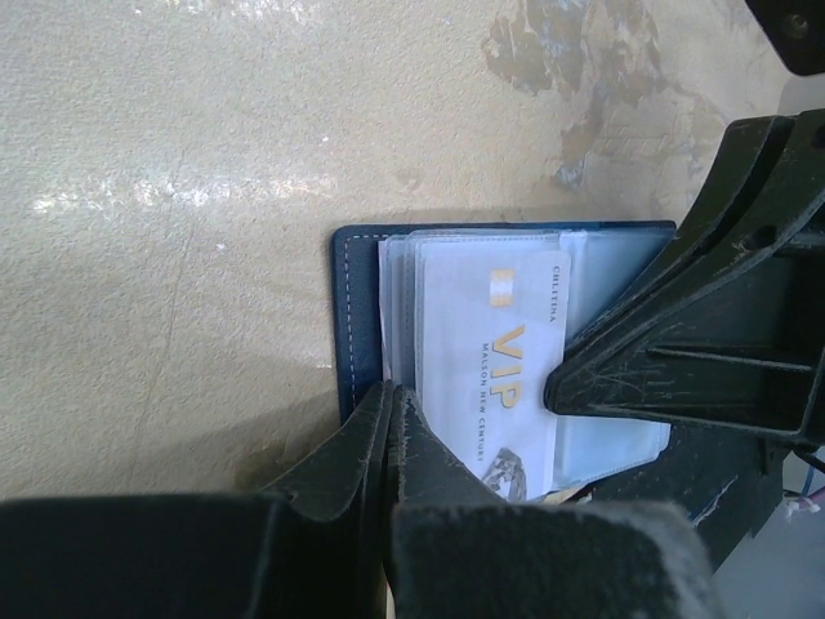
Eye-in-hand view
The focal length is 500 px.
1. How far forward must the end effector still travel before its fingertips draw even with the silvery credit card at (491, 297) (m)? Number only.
0.025
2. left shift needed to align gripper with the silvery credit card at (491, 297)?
No
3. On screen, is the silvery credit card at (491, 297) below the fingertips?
No
